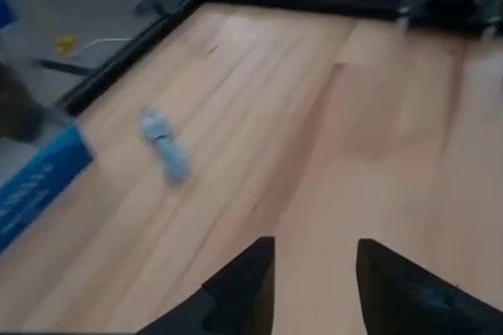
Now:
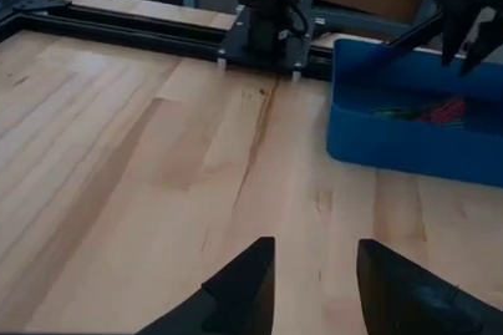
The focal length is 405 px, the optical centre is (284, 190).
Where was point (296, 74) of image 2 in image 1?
[491, 29]
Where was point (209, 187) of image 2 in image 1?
[404, 157]
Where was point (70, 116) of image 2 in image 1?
[259, 84]
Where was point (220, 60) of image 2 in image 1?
[402, 19]
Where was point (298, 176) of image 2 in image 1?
[502, 148]
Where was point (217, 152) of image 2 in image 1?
[407, 120]
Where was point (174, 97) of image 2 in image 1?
[356, 62]
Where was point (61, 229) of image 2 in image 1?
[265, 194]
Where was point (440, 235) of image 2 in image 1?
out of view
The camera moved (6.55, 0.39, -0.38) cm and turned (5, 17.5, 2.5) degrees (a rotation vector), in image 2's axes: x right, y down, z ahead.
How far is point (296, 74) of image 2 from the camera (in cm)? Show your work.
In image 1: (491, 29)
Lens distortion: small
Without the rotation = (491, 29) rotated by (-5, -17.5, -2.5) degrees = (343, 76)
Parallax in x = 343 − 296 = 47 px
Pixels from centre = 343 − 284 = 59 px
Depth = (focal length × move right − pixels from centre × move ahead) ÷ parallax = (405 × 6.55 − 59 × (-0.38)) ÷ 47 = (2652.75 − (-22.42)) ÷ 47 = 2675.17 ÷ 47 = 56.9 cm
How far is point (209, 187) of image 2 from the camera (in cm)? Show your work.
In image 1: (404, 157)
Lens distortion: small
Without the rotation = (404, 157) rotated by (-5, -17.5, -2.5) degrees = (276, 191)
Parallax in x = 276 − 209 = 67 px
Pixels from centre = 276 − 284 = -8 px
Depth = (focal length × move right − pixels from centre × move ahead) ÷ parallax = (405 × 6.55 − (-8) × (-0.38)) ÷ 67 = (2652.75 − 3.04) ÷ 67 = 2649.71 ÷ 67 = 39.5 cm
